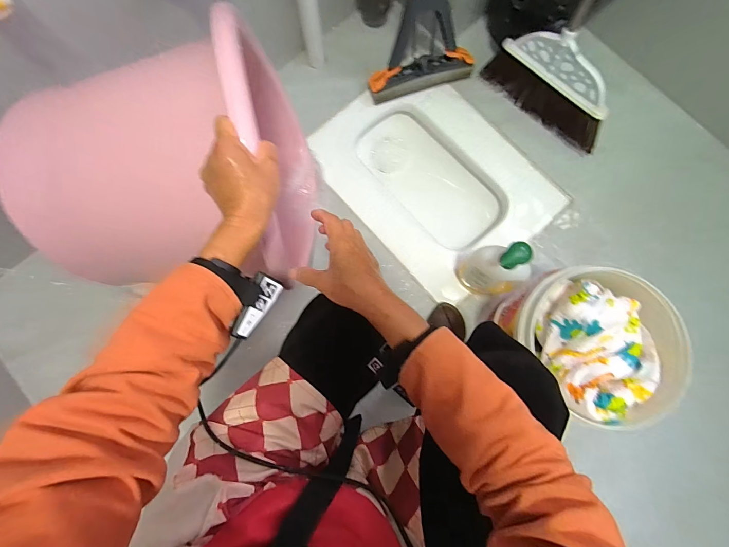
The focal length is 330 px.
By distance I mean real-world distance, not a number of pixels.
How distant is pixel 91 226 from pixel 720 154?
1.422 meters

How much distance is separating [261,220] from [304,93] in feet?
2.575

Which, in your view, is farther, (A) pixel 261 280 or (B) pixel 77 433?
(A) pixel 261 280

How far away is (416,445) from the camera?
0.400 m

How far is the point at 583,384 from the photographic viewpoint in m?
0.555

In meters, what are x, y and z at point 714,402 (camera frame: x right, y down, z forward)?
(1.238, 0.457, 1.181)

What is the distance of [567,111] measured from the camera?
0.857m

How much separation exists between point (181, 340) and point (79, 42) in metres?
0.682

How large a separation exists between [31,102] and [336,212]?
0.556m

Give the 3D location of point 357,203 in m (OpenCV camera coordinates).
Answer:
(-0.021, -0.193, 0.928)

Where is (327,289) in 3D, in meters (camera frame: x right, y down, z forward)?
(-0.039, 0.017, 0.352)

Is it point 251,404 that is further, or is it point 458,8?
point 458,8

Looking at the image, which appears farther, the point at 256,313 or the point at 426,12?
the point at 426,12

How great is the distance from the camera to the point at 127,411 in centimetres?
23.4

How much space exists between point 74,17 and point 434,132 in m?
0.793

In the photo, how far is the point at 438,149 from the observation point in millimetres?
956

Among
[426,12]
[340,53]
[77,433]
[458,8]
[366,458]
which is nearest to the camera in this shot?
[77,433]

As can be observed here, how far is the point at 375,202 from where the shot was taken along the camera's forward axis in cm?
92.3

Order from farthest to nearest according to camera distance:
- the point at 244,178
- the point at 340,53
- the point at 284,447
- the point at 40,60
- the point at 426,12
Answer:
the point at 340,53 → the point at 426,12 → the point at 40,60 → the point at 284,447 → the point at 244,178

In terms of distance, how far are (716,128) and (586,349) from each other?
2.559 ft

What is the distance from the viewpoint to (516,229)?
35.37 inches

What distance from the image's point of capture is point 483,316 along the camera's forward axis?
83.1 cm

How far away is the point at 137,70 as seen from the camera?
620 mm
